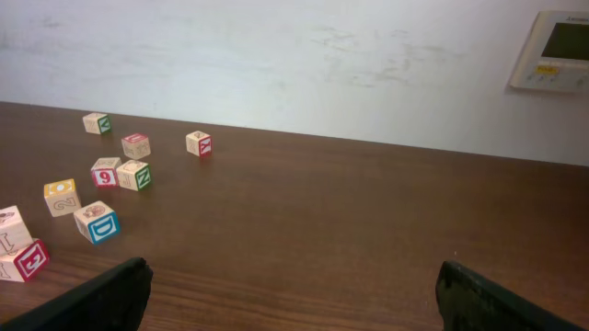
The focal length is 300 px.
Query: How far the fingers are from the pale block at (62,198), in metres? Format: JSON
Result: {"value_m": 0.377}
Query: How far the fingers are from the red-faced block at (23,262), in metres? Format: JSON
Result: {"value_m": 0.307}
